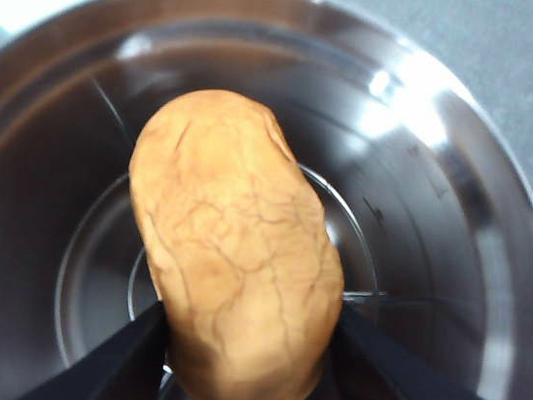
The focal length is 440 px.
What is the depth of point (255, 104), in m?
0.122
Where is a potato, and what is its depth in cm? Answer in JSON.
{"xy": [243, 260], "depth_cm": 10.2}
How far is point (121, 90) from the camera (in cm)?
13.3
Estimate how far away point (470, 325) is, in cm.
11.2
